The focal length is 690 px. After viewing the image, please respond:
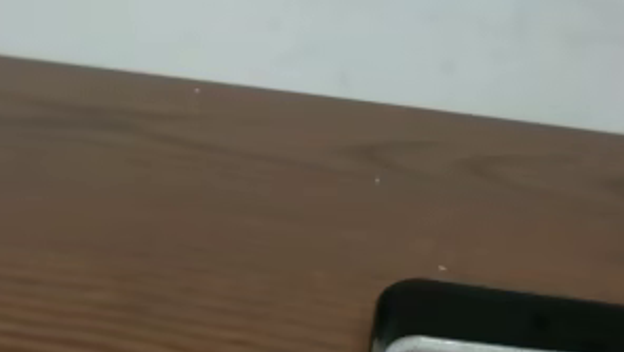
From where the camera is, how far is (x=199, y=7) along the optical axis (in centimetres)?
60.3

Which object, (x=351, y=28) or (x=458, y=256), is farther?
(x=351, y=28)

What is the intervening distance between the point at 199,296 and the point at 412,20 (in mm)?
316

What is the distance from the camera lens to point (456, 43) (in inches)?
22.80

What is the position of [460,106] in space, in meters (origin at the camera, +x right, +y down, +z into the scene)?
(0.134, -0.062, 0.604)

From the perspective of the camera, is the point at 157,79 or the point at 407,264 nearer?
the point at 407,264

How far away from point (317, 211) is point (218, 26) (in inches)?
9.05

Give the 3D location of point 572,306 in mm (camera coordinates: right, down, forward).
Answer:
(127, 64, 317)

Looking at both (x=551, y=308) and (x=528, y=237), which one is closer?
(x=551, y=308)

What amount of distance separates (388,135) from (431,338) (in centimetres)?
25.7

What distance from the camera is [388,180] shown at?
49.7cm

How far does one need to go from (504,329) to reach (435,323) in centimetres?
3.5

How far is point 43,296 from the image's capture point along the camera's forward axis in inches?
14.62

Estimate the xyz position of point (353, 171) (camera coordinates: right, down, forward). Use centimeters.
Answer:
(3.2, -0.3, 50.4)

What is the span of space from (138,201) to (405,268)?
0.582ft

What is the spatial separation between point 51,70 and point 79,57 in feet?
0.083

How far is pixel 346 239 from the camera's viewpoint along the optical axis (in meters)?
0.428

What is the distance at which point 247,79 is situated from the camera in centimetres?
62.6

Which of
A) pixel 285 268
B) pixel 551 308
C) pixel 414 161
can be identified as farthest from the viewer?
pixel 414 161

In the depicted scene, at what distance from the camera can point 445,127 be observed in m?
0.582

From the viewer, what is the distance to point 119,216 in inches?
17.35

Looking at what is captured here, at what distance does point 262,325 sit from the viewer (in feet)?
1.164

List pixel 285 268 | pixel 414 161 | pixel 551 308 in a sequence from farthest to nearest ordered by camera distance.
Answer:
1. pixel 414 161
2. pixel 285 268
3. pixel 551 308
